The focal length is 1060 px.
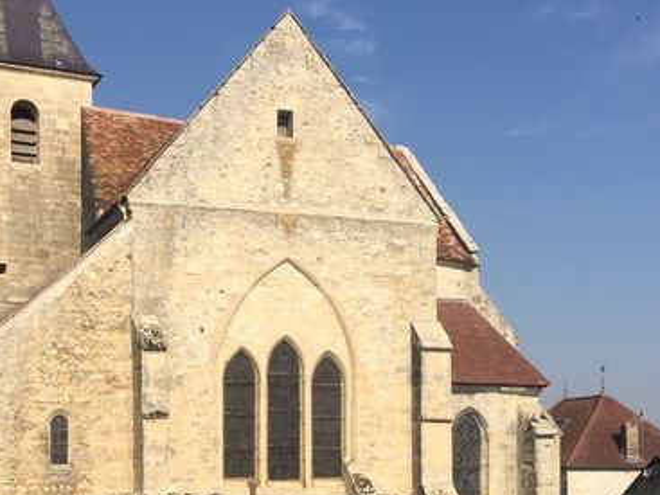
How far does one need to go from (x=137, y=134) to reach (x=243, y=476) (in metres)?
9.05

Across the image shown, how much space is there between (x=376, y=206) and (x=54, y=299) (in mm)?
7380

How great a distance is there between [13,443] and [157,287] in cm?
412

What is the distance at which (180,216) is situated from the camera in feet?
70.6

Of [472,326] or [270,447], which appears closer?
[270,447]

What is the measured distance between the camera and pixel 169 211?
21.4m

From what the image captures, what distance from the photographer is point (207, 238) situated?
21.7m

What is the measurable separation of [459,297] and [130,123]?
9.27 metres

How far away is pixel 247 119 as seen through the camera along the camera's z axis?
22378 mm

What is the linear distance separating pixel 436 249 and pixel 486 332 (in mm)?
2535

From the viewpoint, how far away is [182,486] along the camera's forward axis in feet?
67.6

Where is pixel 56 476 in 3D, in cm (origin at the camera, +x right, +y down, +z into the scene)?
(-514, 430, 1966)

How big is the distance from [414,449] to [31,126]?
38.1 feet

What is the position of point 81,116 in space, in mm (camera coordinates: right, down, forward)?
(-5963, -3159, 25329)

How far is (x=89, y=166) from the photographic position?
2415 centimetres

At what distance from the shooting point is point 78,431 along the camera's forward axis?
2003 cm

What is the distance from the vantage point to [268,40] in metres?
22.9

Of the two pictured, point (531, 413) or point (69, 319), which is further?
point (531, 413)

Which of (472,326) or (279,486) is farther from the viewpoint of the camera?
(472,326)

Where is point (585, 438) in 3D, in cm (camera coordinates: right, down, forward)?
(945, 707, 3989)

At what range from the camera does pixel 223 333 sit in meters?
21.6
